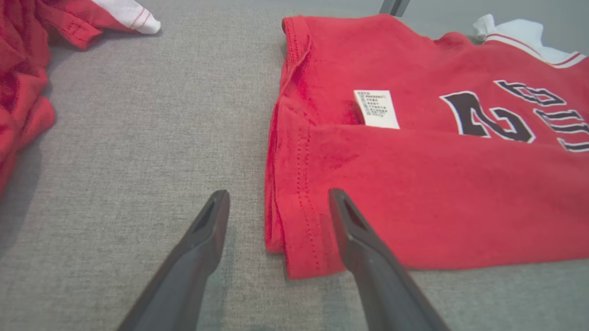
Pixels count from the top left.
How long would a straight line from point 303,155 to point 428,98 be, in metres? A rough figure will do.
It comes to 0.12 m.

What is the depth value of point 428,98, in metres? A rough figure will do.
It's about 0.19 m away.

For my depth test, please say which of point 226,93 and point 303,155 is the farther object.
My answer is point 226,93.

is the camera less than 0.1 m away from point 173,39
nope

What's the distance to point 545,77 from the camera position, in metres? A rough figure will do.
I'd say 0.25 m.

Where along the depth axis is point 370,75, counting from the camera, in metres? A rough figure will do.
Looks like 0.20 m.

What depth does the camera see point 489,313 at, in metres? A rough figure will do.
The camera is 0.13 m from point 489,313.

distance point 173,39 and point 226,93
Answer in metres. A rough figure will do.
Looks like 0.09 m.

